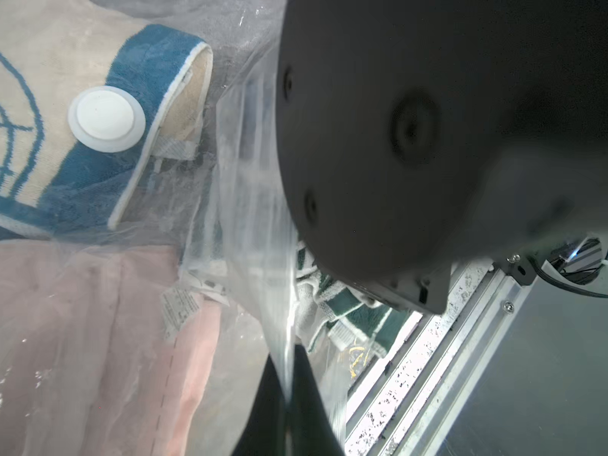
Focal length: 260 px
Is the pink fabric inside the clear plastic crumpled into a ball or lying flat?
Lying flat
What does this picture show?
A robot gripper's view of clear plastic bags holding fabric items, with a large dark machine part in front and a metal rail at the lower right.
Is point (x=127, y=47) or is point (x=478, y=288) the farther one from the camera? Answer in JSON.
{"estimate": "point (x=478, y=288)"}
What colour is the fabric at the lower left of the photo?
Pink
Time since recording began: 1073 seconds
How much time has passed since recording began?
1073 seconds
